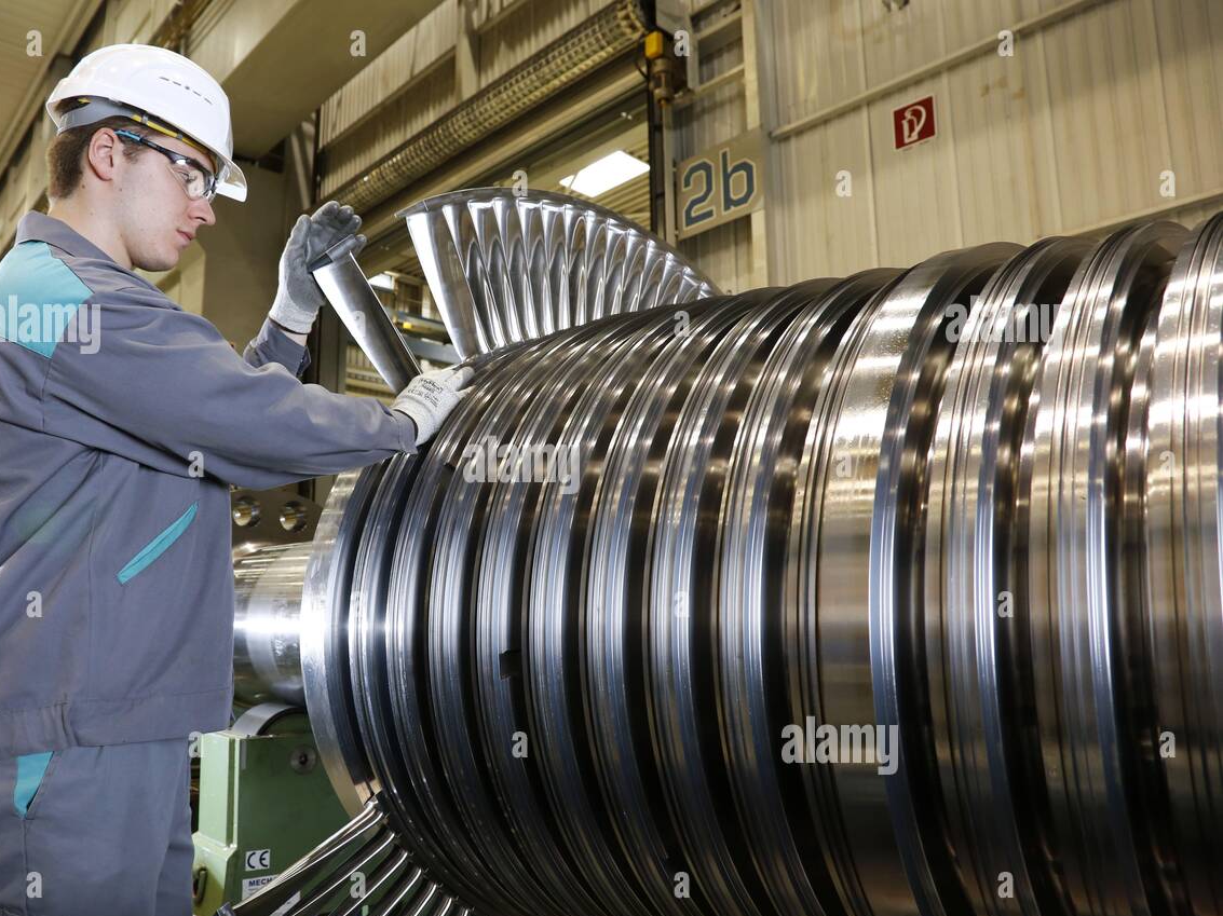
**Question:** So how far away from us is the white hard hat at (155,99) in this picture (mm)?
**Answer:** 1634 millimetres

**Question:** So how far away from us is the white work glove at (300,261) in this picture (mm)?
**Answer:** 1980 millimetres

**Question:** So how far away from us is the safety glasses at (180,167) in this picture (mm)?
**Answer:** 1669 millimetres

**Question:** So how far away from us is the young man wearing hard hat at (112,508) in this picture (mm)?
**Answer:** 1473 millimetres

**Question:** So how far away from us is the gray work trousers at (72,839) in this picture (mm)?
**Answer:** 1398 millimetres

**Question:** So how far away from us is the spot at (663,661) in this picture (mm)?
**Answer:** 1368 millimetres

